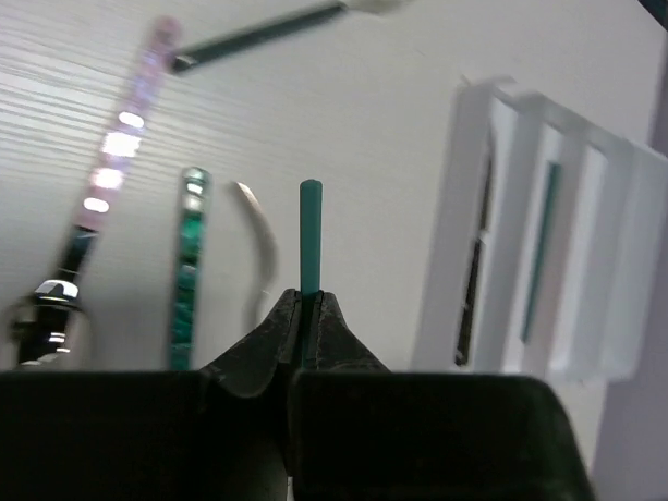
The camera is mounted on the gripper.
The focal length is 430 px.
Query: Which one is deeper in the image, the surface at x=510, y=71 or the surface at x=272, y=157?
[A] the surface at x=510, y=71
[B] the surface at x=272, y=157
Result: [A]
Query: Camera-to-surface at x=409, y=141 range?
[A] 8.4 centimeters
[B] 16.7 centimeters
[C] 33.0 centimeters
[D] 65.3 centimeters
Result: [C]
Query: How far does the camera sit from the surface at x=277, y=66?
[A] 10.5 centimeters
[B] 40.9 centimeters
[C] 26.0 centimeters
[D] 16.6 centimeters
Result: [C]
